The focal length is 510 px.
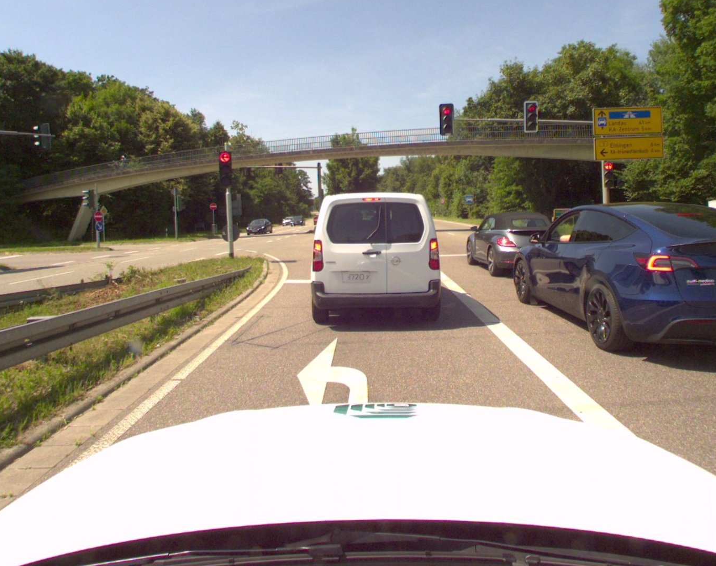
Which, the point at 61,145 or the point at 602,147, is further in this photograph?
the point at 61,145

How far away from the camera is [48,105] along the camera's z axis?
50340 mm

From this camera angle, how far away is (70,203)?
52.7 meters

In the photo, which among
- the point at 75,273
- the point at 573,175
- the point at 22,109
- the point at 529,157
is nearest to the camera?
the point at 75,273

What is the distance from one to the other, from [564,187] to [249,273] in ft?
135

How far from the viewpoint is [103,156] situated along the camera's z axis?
5142 centimetres

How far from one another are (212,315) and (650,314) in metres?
5.64

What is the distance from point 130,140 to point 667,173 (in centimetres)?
5201

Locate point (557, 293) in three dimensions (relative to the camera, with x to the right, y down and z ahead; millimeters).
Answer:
(2790, 128, 7133)

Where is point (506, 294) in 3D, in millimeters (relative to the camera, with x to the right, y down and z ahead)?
(2694, 169, 9242)

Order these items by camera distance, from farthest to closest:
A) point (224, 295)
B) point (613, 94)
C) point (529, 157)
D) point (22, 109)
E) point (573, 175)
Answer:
point (22, 109) > point (573, 175) > point (529, 157) > point (613, 94) > point (224, 295)

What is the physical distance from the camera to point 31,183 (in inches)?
2059

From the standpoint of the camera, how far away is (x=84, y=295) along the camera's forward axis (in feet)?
30.5

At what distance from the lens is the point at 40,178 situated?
173ft

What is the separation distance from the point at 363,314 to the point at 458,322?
1301mm

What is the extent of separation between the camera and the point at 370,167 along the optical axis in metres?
48.1

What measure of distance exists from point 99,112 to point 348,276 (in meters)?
59.9

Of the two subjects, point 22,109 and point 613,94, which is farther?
point 22,109

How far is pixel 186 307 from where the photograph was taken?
25.2ft

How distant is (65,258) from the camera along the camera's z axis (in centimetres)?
2532

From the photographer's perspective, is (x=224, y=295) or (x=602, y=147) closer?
(x=224, y=295)

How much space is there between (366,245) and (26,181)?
57613 millimetres

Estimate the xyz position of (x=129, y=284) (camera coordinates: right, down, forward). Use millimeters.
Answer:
(-4543, -12, 10373)
